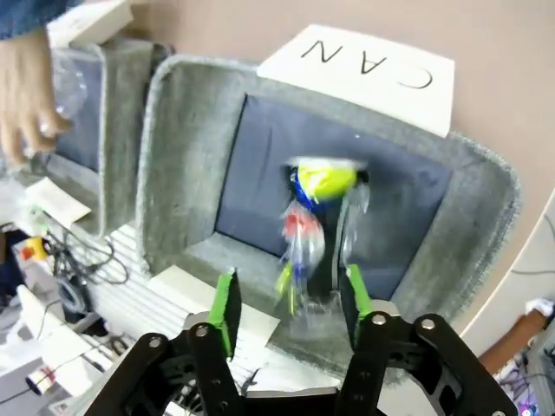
- Is the point at (449, 71) in front of the point at (145, 94), as seen from the camera?
- Yes.
- Straight-line distance, the point at (341, 68) to the point at (42, 103)?
- From the point at (341, 68) to the point at (42, 103) it is 25 centimetres.
- How far into the scene is the point at (80, 308), counting from the camera?
- As far as I can tell, the point at (80, 308) is 73 centimetres from the camera.
